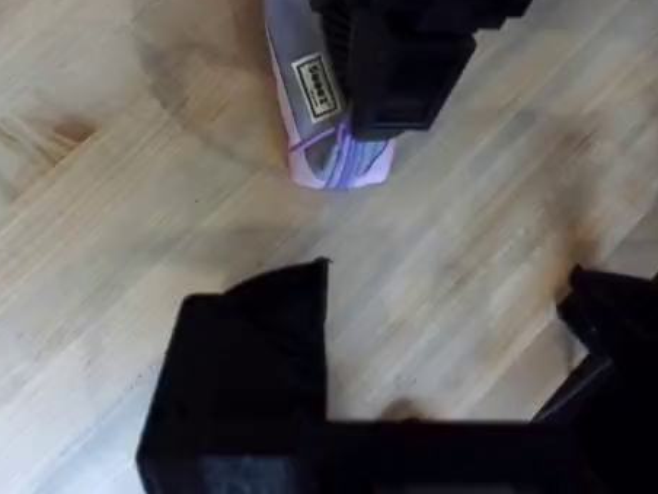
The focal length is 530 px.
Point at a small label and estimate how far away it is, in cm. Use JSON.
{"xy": [310, 69], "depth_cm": 32.1}
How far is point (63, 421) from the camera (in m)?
0.34
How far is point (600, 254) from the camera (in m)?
0.41
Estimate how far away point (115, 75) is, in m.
0.35
